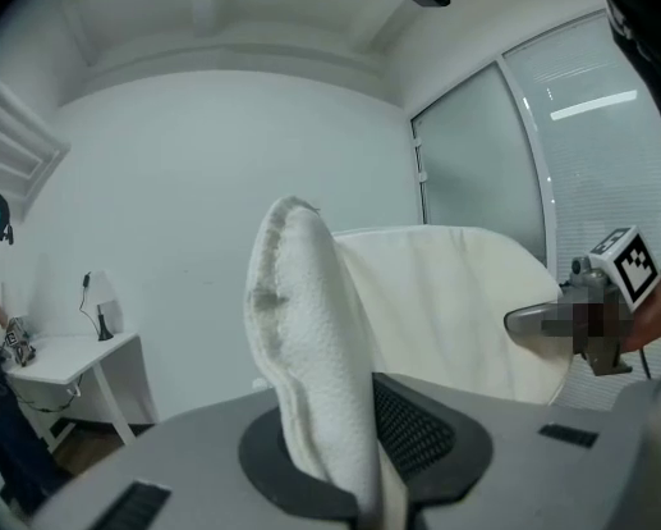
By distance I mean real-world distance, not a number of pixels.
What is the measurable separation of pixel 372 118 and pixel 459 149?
0.820 metres

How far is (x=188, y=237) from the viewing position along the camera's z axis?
110.2 centimetres

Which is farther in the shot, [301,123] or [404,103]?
[404,103]

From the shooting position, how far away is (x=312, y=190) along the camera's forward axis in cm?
133.8

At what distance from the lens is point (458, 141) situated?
1.155m

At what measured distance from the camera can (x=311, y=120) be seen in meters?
1.347

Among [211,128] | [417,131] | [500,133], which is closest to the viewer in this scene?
[500,133]

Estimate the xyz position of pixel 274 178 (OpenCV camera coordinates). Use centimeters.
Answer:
(-39.0, -58.6, 126.6)

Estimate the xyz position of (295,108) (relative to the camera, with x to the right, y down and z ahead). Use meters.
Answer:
(-0.305, -1.228, 1.312)

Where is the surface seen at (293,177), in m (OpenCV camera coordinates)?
(-0.267, -0.609, 1.302)

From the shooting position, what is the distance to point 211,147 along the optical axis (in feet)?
3.740

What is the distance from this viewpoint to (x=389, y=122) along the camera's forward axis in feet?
5.114

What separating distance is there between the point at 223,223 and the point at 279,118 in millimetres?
879

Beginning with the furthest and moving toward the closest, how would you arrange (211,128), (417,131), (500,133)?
(417,131), (211,128), (500,133)

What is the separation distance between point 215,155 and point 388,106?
5.246ft

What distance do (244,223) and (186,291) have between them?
0.563 meters

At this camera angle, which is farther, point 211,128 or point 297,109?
point 297,109

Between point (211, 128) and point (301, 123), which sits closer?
point (211, 128)

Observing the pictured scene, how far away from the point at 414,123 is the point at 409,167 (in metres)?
0.472

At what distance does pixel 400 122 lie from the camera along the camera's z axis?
1.600 meters

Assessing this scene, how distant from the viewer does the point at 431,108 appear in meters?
1.321

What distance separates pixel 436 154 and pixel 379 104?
2.531 feet

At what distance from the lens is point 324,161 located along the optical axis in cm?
136.9
